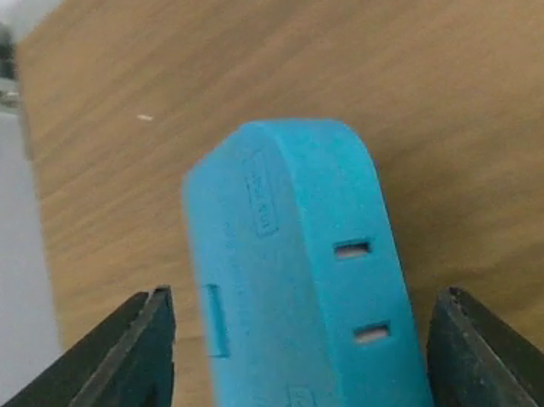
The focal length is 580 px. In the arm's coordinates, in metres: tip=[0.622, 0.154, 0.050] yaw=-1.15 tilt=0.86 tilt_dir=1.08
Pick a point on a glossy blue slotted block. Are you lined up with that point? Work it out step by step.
Glossy blue slotted block: at (317, 363)
Going straight down, the gripper lands at: (298, 325)
Offset right in the picture: about 0.007 m
Offset up in the picture: about -0.004 m
Picture right, in the arm's axes = (cos(yaw), sin(yaw)) = (cos(-1.15), sin(-1.15)) = (0.408, -0.913)
Picture up, in the arm's axes = (-sin(yaw), cos(yaw)) = (0.913, 0.408)
Move = offset right * picture right + offset up * picture up = 0.007 * (0.408, -0.913) + (-0.004) * (0.913, 0.408) = (-0.001, -0.008) m
Goal = tip + move = (0.622, 0.154) + (-0.001, -0.008) = (0.621, 0.146) m
Length of the move = sqrt((-0.001)^2 + (-0.008)^2) = 0.008 m
Lined up (within 0.02 m)? 0.008 < 0.02, so yes
